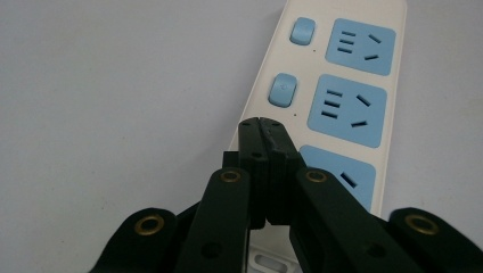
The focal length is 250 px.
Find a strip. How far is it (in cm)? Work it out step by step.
Position in the image: (273, 63)
Edge pixels: (252, 89), (393, 108)
Span in the image = √((393 − 252)² + (108 − 89)²) = 142 px
True span ≈ 7.0 cm
Depth = focal length × true span ÷ span in the image = 250 × 7.0 ÷ 142 = 12.3 cm
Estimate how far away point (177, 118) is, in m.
0.15
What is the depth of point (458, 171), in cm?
13.6
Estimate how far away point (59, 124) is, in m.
0.16
